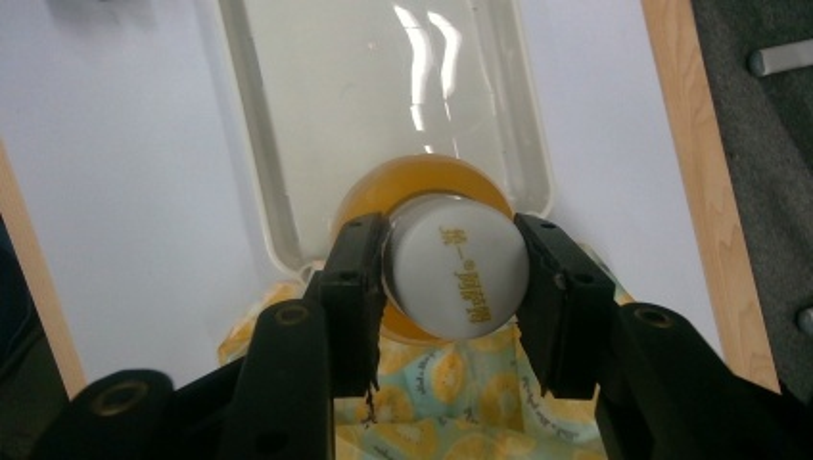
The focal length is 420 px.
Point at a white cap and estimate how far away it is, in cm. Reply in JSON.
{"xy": [455, 255], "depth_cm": 9.0}
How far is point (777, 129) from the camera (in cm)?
110.2
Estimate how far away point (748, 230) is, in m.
1.086
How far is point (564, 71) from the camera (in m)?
0.344
